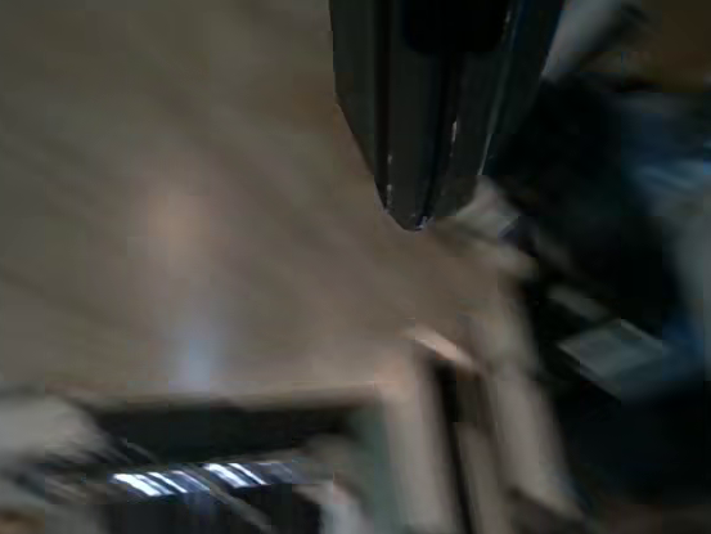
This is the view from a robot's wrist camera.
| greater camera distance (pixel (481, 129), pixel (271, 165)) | pixel (271, 165) |
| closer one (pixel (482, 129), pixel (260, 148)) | pixel (482, 129) |
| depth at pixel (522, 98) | 7.6 centimetres |
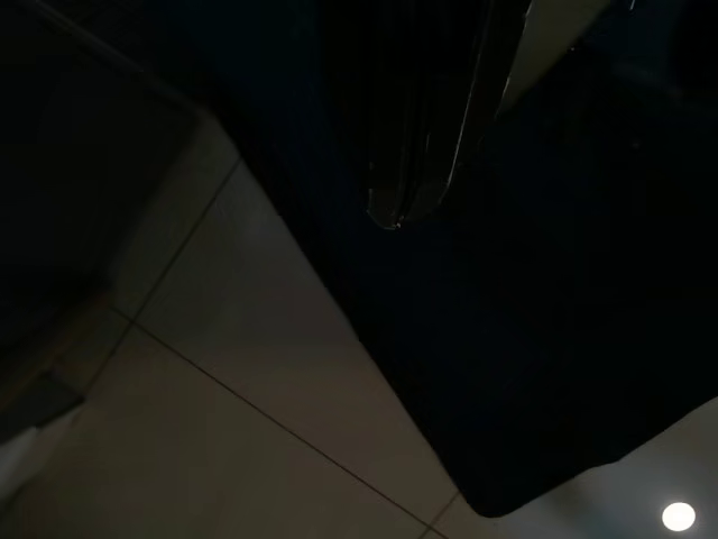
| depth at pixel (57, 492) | 85.3 centimetres |
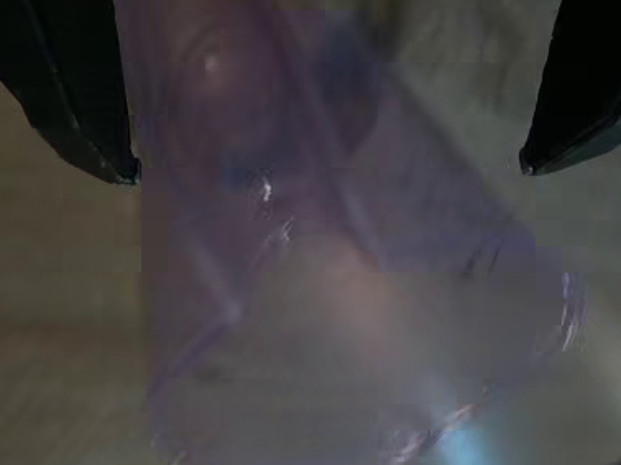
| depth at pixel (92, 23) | 8.3 centimetres |
